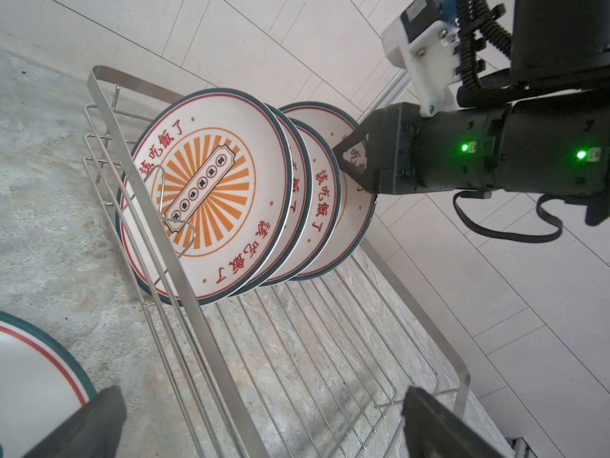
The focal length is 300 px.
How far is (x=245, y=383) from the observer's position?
0.916 feet

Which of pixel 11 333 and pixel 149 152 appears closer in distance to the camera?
pixel 11 333

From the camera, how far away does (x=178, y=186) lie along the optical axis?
0.27m

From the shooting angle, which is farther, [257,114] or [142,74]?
[142,74]

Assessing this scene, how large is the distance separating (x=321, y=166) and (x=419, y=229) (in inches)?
21.56

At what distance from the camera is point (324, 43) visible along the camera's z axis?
0.64m

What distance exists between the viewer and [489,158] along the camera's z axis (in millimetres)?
220

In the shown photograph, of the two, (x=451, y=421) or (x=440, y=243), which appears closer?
(x=451, y=421)

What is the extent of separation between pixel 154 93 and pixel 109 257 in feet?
0.55

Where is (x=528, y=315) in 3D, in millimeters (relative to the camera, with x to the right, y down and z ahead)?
(439, 162, 662)

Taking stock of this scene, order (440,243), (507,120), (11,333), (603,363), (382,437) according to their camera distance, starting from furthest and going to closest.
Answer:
(440,243), (603,363), (382,437), (507,120), (11,333)

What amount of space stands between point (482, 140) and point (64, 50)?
1.777 ft

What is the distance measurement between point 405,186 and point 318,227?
0.292ft

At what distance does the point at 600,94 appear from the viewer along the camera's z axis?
0.607ft

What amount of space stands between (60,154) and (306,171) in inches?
10.84

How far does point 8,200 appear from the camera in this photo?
0.729 feet

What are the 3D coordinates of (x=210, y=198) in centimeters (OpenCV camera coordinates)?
(-8.5, -2.4, 25.1)

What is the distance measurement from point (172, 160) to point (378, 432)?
370mm

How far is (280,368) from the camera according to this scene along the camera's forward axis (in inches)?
12.65

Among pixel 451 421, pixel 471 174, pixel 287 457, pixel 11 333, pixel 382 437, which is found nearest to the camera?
pixel 451 421

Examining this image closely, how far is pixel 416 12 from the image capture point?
24.8 centimetres

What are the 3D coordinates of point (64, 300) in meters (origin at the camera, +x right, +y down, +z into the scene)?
(-0.191, 0.053, 0.207)

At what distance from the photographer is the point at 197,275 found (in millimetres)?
237
